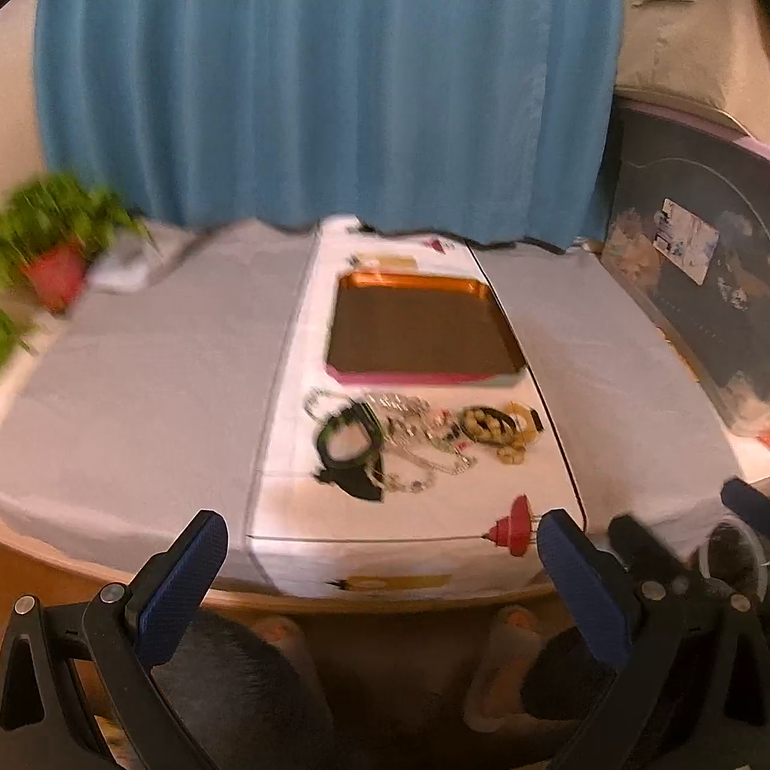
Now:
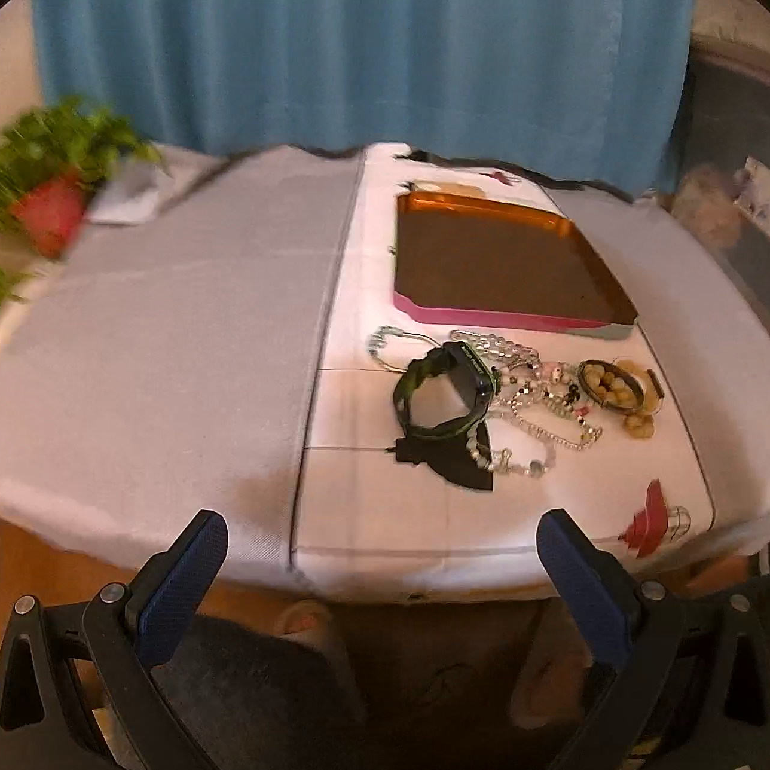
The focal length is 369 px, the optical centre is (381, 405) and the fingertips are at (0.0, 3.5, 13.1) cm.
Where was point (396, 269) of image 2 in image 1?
[330, 342]
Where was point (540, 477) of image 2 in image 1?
[419, 492]
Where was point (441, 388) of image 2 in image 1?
[352, 432]
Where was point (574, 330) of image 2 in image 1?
[464, 383]
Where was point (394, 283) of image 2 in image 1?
[328, 353]
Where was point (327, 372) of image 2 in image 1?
[273, 421]
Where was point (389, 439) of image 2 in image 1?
[313, 467]
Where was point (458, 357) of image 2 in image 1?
[360, 413]
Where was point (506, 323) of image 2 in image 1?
[410, 381]
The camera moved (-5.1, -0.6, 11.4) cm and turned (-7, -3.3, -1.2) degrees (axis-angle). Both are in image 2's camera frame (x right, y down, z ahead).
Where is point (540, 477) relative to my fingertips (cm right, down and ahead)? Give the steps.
In image 1: (419, 492)
Lens distortion: too large to triangulate
Depth by eye ≈ 22.3 cm
Right of the camera ≈ 10.5 cm
Down from the camera ≈ 4.7 cm
From the fingertips = (right, down, depth) − fingertips = (10.5, 4.7, 22.3) − (0.0, 3.5, 13.1) = (10.5, 1.2, 9.2) cm
Is that point where the fingertips would close? no
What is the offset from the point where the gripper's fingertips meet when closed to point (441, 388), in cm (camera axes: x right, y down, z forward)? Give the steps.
In image 1: (352, 432)
Lens distortion: small
With the camera's turn undone = (352, 432) rotated by (7, 3.3, 1.2) degrees = (373, 386)
Parallax in x = 373 − 441 = -68 px
Pixels from centre = 373 − 381 = -8 px
Depth = (focal length × move right − pixels from centre × move ahead) / parallax = (369 × (-5.1) − (-8) × 11.4) / (-68) = (-1881.9 − (-91.2)) / (-68) = -1790.7 / (-68) = 26.3 cm
Right of the camera = (x − centre x) × depth / focal length = (441 − 381) × 26.3 / 369 = 4.3 cm
Down from the camera = (y − centre y) × depth / focal length = (388 − 405) × 26.3 / 369 = -1.2 cm
From the fingertips = (right, down, depth) − fingertips = (4.3, -1.2, 26.3) − (0.0, 3.5, 13.1) = (4.3, -4.7, 13.2) cm
Is that point where the fingertips would close? no
